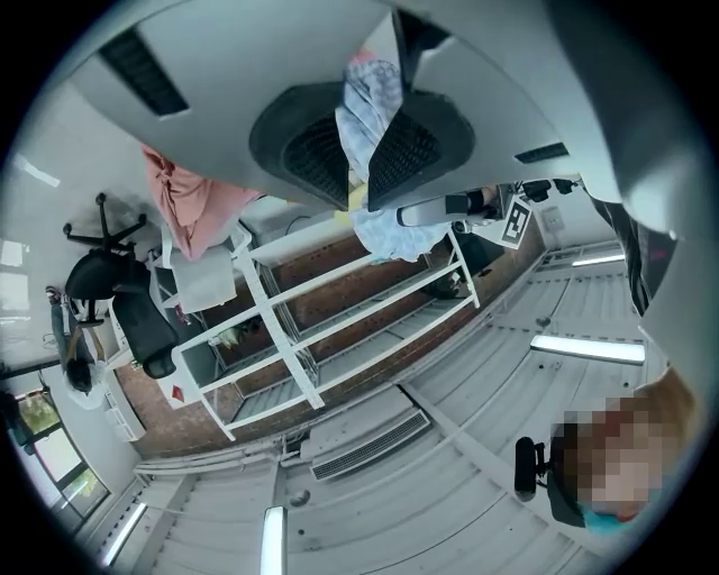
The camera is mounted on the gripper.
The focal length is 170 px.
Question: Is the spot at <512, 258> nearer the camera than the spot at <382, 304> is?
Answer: No.

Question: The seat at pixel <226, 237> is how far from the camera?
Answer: 3.6 ft.

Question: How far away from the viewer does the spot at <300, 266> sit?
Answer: 6.5 ft.

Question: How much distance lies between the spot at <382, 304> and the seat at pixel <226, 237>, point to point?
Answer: 4.7 ft.

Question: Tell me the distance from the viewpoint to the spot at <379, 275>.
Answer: 7.2 ft.

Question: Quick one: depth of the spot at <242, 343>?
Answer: 5.7 ft.

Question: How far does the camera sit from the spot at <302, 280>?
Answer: 6.5 ft.

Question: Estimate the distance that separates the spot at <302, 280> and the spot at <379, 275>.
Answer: 3.2 ft.

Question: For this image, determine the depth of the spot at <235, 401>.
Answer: 5.6 ft.

